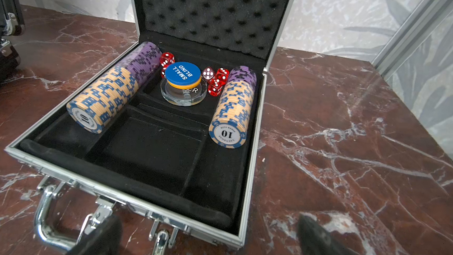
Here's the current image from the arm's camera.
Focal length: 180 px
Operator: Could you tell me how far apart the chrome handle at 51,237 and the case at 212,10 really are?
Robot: 27.3 centimeters.
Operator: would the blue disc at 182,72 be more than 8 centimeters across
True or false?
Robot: False.
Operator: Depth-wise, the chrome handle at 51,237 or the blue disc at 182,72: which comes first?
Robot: The chrome handle.
